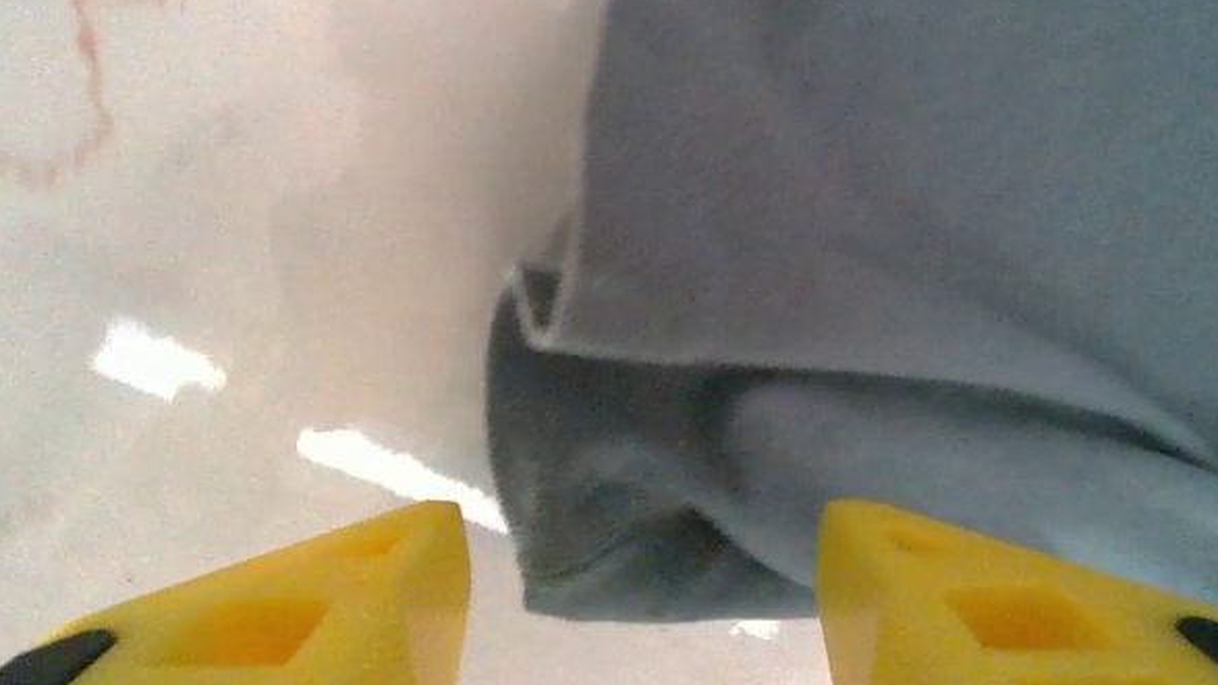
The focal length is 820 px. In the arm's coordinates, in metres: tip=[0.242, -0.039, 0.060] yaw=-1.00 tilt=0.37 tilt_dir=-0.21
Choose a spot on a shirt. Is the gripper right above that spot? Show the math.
Shirt: pixel (629, 522)
Where the gripper would land: (589, 432)
Gap right in the picture ≈ 0.006 m
Gap up in the picture ≈ -0.015 m
Picture right, in the arm's axes = (cos(yaw), sin(yaw)) = (cos(-1.00), sin(-1.00)) = (0.540, -0.841)
Picture up, in the arm's axes = (-sin(yaw), cos(yaw)) = (0.841, 0.540)
Move = gap right × picture right + gap up × picture up = 0.006 × (0.540, -0.841) + (-0.015) × (0.841, 0.540) = (-0.009, -0.013) m
Goal = tip + move = (0.242, -0.039) + (-0.009, -0.013) = (0.233, -0.052) m
Length of the move = √((-0.009)² + (-0.013)²) = 0.016 m
Lined up (within 0.02 m)? 0.016 < 0.02, so yes
